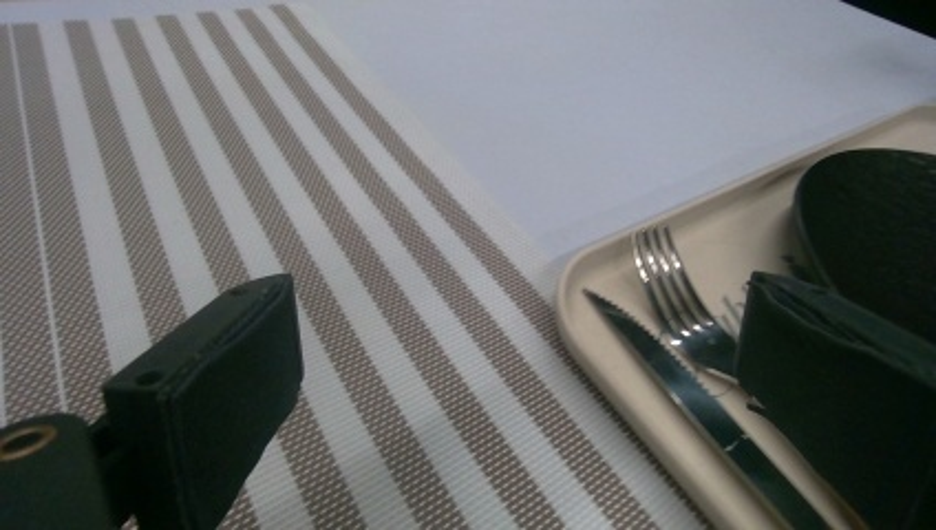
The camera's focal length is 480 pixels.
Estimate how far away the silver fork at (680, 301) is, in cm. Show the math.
Real size ~ 6.4 cm
Edges: (638, 230), (721, 371)
Size in pixels = sqrt((721 - 638)**2 + (371 - 230)**2) = 164 px
Depth = focal length * real size / size in pixels = 480 * 6.4 / 164 = 18.7 cm
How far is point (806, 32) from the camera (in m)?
0.444
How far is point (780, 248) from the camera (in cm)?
22.0
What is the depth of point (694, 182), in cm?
25.2
